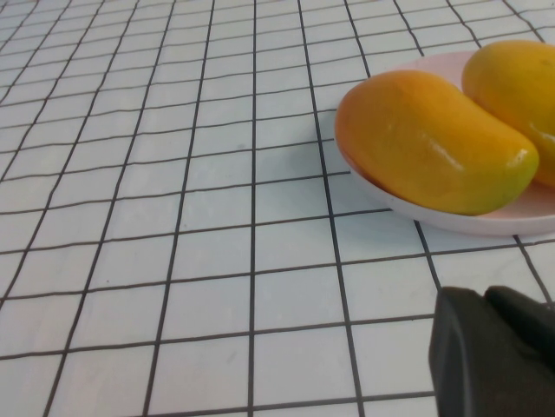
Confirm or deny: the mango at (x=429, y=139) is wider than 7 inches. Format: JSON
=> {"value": false}
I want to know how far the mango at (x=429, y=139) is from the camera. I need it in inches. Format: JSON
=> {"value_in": 10.9}
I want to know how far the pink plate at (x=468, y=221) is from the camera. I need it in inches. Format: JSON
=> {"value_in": 11.0}
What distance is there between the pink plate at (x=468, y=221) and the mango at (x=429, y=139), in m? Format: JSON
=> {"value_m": 0.049}
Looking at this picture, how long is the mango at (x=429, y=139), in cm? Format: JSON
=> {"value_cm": 11.7}
